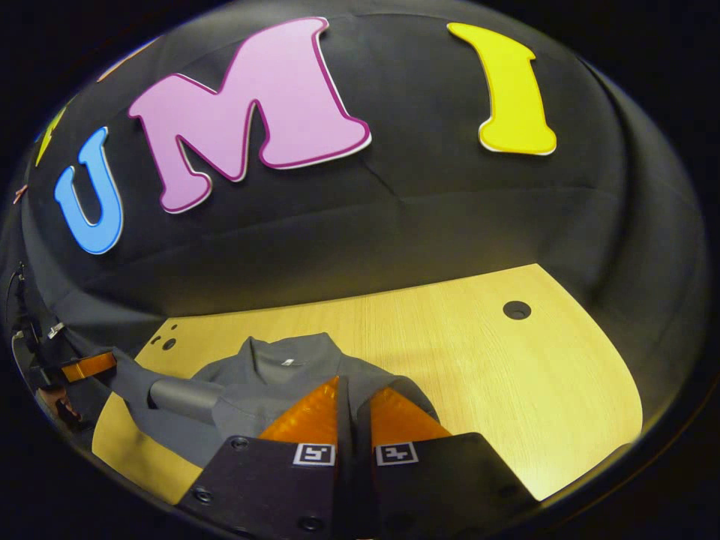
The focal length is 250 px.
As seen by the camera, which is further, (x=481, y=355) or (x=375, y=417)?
(x=481, y=355)

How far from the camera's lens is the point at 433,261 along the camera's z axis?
44.6 cm

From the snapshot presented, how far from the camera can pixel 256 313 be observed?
541mm

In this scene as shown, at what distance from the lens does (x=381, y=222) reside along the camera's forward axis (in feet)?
1.235

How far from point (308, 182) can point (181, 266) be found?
1.104 ft

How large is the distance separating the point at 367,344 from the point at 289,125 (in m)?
0.400

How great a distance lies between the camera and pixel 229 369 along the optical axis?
1.203 ft

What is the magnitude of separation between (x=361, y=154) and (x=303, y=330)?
1.231 feet

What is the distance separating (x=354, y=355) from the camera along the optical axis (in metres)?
0.378

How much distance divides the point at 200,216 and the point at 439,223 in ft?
1.316

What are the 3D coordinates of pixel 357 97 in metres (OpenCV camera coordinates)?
(0.001, -0.254, 0.235)

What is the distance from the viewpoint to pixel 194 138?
9.25 inches

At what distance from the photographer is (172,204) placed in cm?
29.8

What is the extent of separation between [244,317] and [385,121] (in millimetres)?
551

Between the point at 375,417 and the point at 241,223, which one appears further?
the point at 241,223

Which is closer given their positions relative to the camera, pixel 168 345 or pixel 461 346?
pixel 461 346

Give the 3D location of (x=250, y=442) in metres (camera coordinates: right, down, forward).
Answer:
(-0.038, 0.069, 0.058)

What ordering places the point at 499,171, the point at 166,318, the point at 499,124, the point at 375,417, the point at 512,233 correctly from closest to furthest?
the point at 375,417 → the point at 499,124 → the point at 499,171 → the point at 512,233 → the point at 166,318

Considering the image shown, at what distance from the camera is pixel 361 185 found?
1.074 ft

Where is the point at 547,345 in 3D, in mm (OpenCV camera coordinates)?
(305, 133, 282)

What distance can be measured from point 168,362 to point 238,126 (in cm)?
60.3

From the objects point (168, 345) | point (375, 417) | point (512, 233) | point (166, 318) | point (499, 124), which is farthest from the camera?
point (166, 318)

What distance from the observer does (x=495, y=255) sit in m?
0.445
